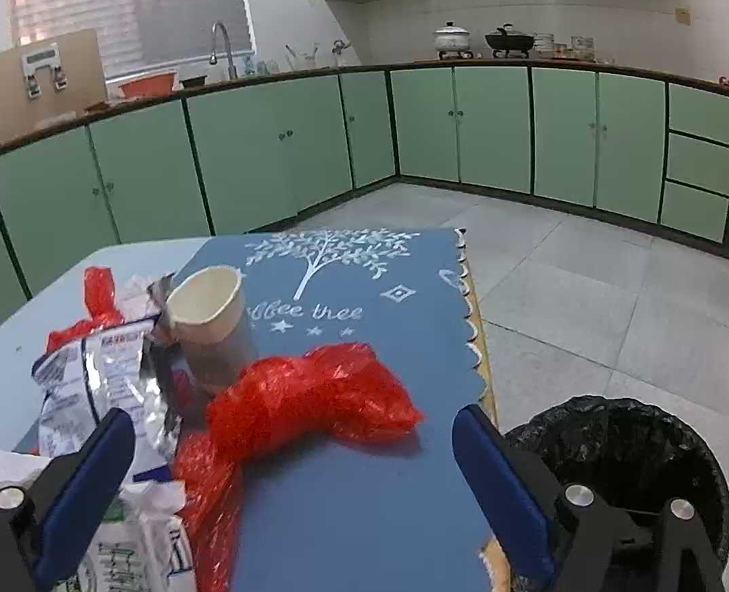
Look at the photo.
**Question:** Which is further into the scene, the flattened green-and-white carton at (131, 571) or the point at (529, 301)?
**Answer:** the point at (529, 301)

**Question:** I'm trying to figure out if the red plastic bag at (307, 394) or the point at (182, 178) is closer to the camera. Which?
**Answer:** the red plastic bag at (307, 394)

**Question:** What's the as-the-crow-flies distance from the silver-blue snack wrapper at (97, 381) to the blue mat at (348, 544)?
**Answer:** 0.154 meters

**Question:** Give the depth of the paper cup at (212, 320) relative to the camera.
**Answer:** 0.235 meters

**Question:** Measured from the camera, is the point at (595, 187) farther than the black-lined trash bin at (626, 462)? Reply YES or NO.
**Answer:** YES

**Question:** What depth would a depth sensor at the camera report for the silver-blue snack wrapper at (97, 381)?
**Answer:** 0.182 meters

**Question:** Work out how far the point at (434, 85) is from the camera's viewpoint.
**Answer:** 2.225 meters

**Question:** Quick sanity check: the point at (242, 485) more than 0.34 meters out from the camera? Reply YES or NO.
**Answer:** NO

